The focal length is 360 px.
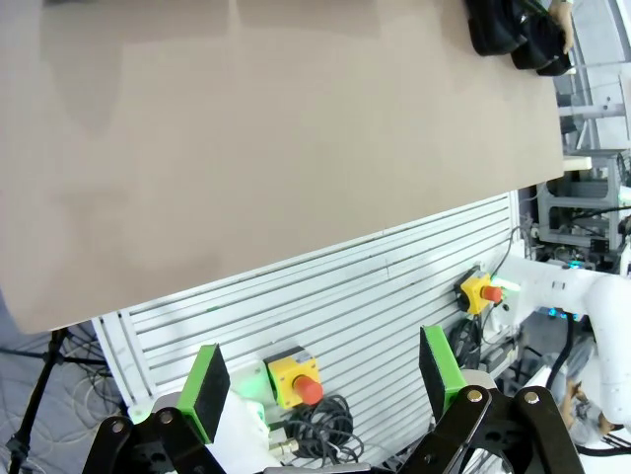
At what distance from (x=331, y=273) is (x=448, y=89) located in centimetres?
38.3

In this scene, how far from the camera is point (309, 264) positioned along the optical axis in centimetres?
61.0

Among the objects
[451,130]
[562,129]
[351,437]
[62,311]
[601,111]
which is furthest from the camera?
[562,129]

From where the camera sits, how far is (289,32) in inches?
15.55

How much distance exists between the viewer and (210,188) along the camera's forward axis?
1.229 feet

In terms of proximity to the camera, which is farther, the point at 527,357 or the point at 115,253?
the point at 527,357

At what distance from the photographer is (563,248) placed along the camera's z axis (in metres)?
2.349

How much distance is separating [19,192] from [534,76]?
102.8cm

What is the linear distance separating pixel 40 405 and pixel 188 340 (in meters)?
1.067

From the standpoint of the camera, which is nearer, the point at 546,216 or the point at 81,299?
the point at 81,299

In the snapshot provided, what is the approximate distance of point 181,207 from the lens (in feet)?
1.184

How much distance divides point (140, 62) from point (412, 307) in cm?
67.6

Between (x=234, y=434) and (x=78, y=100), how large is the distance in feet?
1.507

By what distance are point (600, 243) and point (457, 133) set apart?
218.1 cm

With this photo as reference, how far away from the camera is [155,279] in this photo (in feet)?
1.161

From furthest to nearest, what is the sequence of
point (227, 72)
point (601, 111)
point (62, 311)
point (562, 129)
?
point (562, 129) > point (601, 111) > point (227, 72) > point (62, 311)

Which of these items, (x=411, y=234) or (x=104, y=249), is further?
(x=411, y=234)

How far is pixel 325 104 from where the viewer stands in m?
0.433

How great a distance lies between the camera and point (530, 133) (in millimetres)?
712

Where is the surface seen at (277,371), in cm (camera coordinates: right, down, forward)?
(-6.4, 20.7, 54.7)

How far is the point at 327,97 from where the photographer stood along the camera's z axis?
1.423 feet

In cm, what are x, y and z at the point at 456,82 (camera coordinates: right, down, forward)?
(24.7, -28.2, 55.7)

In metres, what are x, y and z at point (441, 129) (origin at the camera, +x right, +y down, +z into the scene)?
(0.203, -0.185, 0.546)
